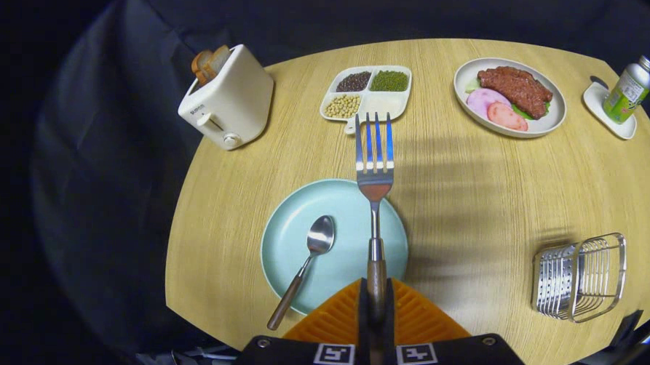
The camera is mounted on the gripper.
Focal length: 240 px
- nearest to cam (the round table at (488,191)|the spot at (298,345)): The spot at (298,345).
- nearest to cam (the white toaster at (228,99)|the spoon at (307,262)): The spoon.
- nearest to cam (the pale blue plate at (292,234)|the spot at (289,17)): The pale blue plate at (292,234).
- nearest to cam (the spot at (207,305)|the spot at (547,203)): The spot at (547,203).
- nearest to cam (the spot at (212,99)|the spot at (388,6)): The spot at (212,99).
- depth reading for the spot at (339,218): 333 mm.
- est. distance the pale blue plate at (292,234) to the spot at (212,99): 293 mm.
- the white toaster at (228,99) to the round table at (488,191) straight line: 453 mm.
